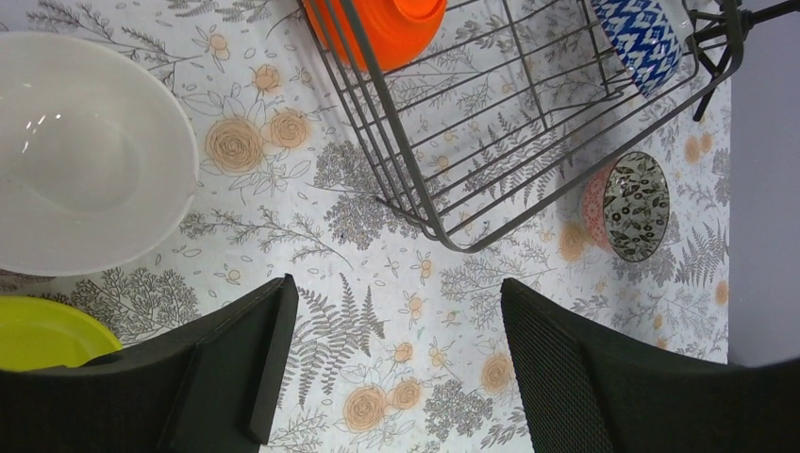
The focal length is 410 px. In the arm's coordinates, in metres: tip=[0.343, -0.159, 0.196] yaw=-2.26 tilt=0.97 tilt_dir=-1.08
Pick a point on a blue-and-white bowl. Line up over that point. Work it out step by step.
Blue-and-white bowl: at (634, 23)
Spot straight below the gripper: (281, 252)
Offset right in the picture ~ 0.278 m
Offset up in the picture ~ 0.201 m
Picture right, in the arm's axes = (cos(yaw), sin(yaw)) = (cos(-2.26), sin(-2.26)) = (-0.636, -0.772)
Picture up, in the arm's axes = (-sin(yaw), cos(yaw)) = (0.772, -0.636)
Move = offset right * picture right + offset up * picture up = 0.278 * (-0.636, -0.772) + 0.201 * (0.772, -0.636) = (-0.022, -0.342) m
Goal = tip + move = (0.343, -0.159) + (-0.022, -0.342) = (0.321, -0.501) m
Length of the move = sqrt((-0.022)**2 + (-0.342)**2) = 0.343 m
Already lined up (within 0.02 m)? 0.343 >= 0.02, so no
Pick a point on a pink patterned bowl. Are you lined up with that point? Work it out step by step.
Pink patterned bowl: at (625, 193)
Spot straight below the gripper: (281, 252)
Offset right in the picture ~ 0.389 m
Offset up in the picture ~ 0.061 m
Picture right, in the arm's axes = (cos(yaw), sin(yaw)) = (cos(-2.26), sin(-2.26)) = (-0.636, -0.772)
Picture up, in the arm's axes = (-sin(yaw), cos(yaw)) = (0.772, -0.636)
Move = offset right * picture right + offset up * picture up = 0.389 * (-0.636, -0.772) + 0.061 * (0.772, -0.636) = (-0.200, -0.339) m
Goal = tip + move = (0.343, -0.159) + (-0.200, -0.339) = (0.143, -0.498) m
Length of the move = sqrt((-0.200)**2 + (-0.339)**2) = 0.394 m
Lined up (within 0.02 m)? 0.394 >= 0.02, so no
